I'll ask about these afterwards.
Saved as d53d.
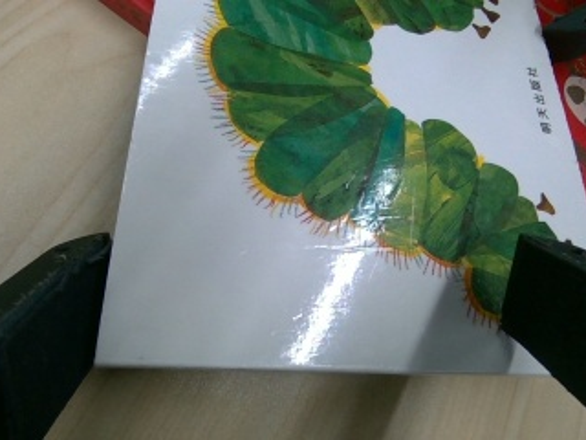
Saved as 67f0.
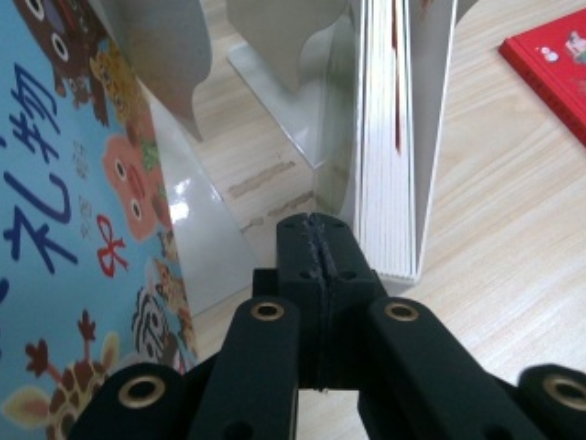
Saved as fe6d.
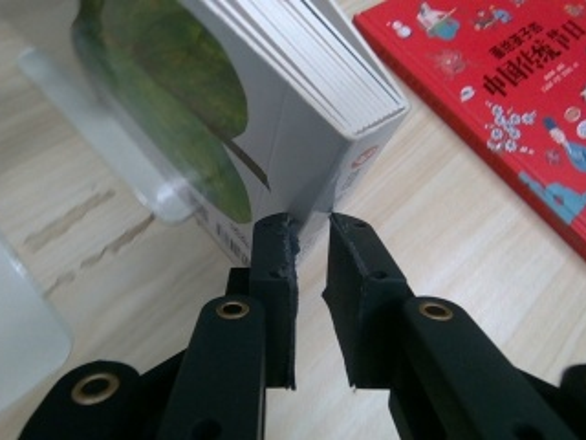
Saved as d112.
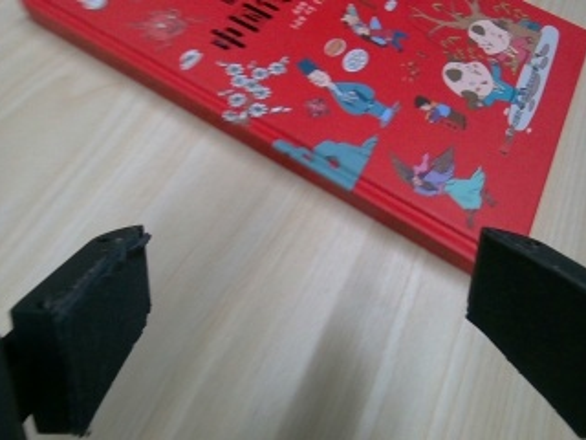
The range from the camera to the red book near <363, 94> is eighteen centimetres.
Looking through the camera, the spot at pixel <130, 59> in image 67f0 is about twenty-two centimetres away.
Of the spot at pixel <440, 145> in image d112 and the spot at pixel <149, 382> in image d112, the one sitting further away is the spot at pixel <440, 145> in image d112.
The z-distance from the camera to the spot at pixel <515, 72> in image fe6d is twenty-six centimetres.
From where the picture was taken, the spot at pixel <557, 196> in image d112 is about nineteen centimetres away.
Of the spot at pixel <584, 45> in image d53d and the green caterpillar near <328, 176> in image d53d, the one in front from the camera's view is the green caterpillar near <328, 176> in image d53d.
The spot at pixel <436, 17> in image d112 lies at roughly twenty-one centimetres from the camera.
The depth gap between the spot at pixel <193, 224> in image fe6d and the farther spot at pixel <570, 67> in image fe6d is eight centimetres.
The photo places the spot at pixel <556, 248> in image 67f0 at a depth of twenty-four centimetres.
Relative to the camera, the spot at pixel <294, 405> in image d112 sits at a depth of thirteen centimetres.
